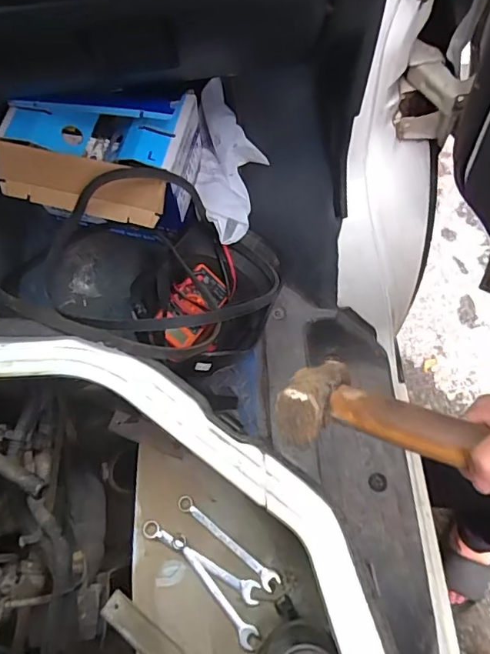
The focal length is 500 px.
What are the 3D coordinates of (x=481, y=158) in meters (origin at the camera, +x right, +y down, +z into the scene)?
(0.298, -0.215, 0.598)

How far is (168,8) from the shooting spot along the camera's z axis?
1.317 feet

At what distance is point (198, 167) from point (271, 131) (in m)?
0.132

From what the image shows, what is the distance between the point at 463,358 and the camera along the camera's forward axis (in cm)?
138.5

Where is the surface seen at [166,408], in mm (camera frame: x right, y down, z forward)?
(-84, 82, 556)

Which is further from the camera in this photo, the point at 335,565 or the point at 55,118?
the point at 55,118

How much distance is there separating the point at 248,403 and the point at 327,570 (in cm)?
30.5

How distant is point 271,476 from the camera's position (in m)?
0.533

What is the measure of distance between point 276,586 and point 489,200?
58.7 centimetres

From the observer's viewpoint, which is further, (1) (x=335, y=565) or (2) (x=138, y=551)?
(2) (x=138, y=551)

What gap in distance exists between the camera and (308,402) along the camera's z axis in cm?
42.1

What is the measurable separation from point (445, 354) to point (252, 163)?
87.8 centimetres

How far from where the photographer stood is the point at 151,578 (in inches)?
28.16

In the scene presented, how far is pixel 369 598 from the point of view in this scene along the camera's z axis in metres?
0.496

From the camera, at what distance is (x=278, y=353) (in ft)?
2.699

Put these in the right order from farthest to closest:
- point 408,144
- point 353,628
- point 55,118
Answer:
point 408,144 → point 55,118 → point 353,628

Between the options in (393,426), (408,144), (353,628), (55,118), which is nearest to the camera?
(393,426)

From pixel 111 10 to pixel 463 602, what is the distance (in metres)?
1.305

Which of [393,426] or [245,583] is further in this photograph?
[245,583]

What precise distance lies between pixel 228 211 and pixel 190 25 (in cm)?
31.4

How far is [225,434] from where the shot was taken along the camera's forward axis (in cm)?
54.7

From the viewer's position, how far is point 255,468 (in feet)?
1.761

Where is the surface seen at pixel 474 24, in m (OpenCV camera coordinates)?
(0.285, -0.377, 0.566)
